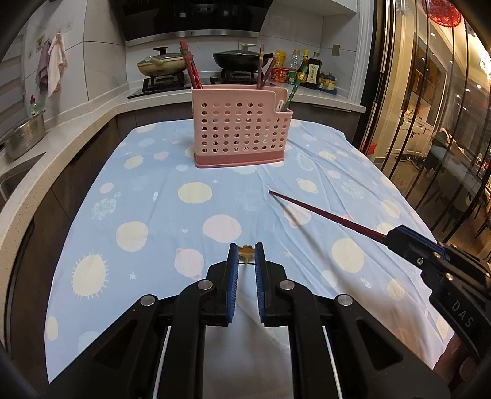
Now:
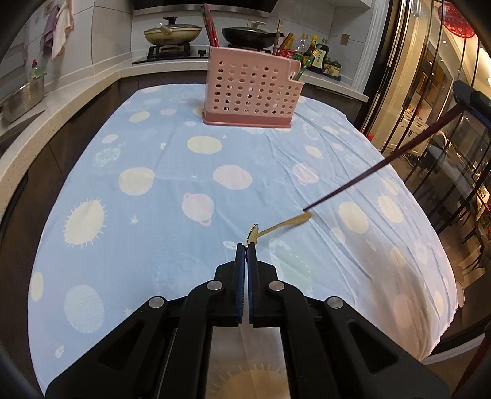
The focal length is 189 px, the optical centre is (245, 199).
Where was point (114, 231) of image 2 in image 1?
[115, 286]
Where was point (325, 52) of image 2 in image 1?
[318, 66]
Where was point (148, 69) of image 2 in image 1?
[143, 103]
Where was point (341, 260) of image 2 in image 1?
hidden
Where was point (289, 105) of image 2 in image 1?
[280, 138]
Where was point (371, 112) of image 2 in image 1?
[371, 122]
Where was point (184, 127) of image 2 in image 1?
[176, 172]
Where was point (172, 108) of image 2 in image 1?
[165, 150]
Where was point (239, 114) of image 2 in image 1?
[229, 154]
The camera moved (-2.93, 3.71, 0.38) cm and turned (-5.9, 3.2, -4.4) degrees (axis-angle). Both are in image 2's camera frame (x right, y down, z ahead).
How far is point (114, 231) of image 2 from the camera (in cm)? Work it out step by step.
Same point in image 1: (115, 286)
Lens distortion: too large to triangulate
Depth ~ 15.6 cm
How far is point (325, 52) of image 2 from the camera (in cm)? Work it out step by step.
Same point in image 1: (318, 66)
Lens distortion: too large to triangulate
Depth ~ 85.7 cm
